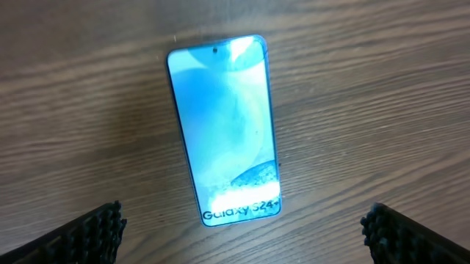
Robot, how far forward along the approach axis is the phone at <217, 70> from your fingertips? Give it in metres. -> 0.111 m.
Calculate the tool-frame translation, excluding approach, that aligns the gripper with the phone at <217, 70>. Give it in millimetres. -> 13 mm to the left, then 35 mm up.
